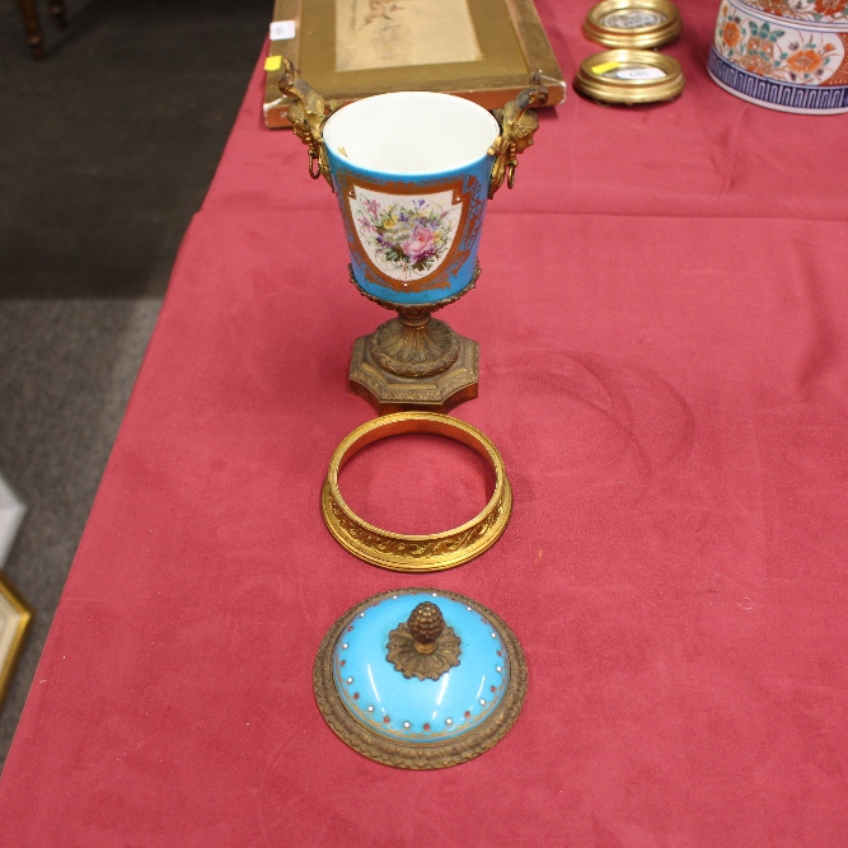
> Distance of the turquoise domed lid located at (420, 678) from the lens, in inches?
29.5 inches
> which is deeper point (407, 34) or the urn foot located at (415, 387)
Point (407, 34)
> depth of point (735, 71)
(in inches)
48.8 inches
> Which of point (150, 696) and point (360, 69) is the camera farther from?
Point (360, 69)
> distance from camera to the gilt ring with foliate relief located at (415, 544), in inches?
32.4 inches
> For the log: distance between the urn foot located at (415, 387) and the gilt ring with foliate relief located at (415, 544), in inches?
5.7 inches
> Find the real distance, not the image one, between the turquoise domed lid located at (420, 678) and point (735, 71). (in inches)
30.2 inches
